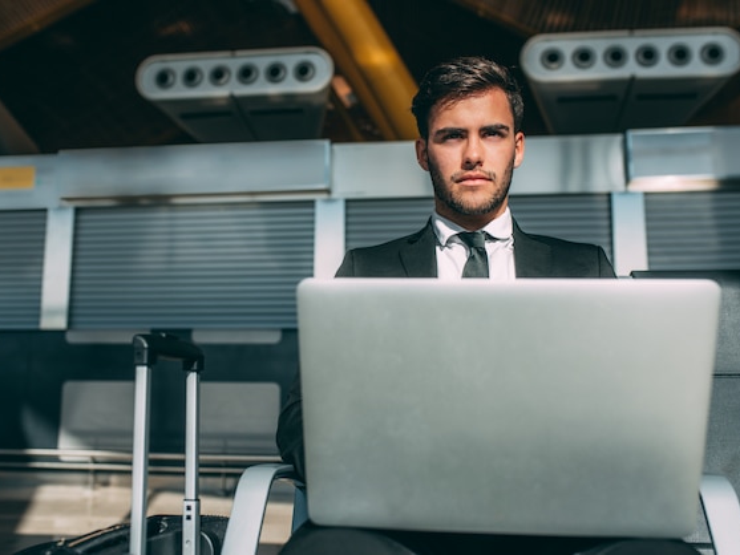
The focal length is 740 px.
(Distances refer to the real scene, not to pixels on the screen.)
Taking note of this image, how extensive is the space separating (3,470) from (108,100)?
5.36 meters

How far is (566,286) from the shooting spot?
0.72m

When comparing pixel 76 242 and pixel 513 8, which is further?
pixel 513 8

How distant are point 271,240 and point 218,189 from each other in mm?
429

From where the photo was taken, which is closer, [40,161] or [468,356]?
[468,356]

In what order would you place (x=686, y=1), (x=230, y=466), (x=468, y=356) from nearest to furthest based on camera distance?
(x=468, y=356)
(x=230, y=466)
(x=686, y=1)

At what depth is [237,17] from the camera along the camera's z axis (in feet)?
28.2

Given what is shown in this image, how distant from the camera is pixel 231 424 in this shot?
3.96m

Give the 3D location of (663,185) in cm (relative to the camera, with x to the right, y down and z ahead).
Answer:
(159, -50, 404)

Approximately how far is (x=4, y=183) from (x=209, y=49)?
465 centimetres

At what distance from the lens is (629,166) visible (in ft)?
13.3

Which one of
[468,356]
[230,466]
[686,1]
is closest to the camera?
[468,356]

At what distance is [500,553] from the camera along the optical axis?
3.34 ft

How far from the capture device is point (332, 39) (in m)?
5.75

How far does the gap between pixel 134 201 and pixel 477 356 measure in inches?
159

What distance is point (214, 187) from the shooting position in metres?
4.31

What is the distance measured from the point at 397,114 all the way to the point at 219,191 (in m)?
1.58

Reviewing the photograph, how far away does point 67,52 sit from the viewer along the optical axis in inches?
310

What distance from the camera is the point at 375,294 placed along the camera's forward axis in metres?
0.74

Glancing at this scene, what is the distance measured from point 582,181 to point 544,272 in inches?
115

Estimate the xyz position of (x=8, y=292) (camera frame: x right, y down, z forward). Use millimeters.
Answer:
(-2201, 93, 4483)

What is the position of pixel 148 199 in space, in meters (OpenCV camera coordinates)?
(-1.32, -0.46, 4.39)
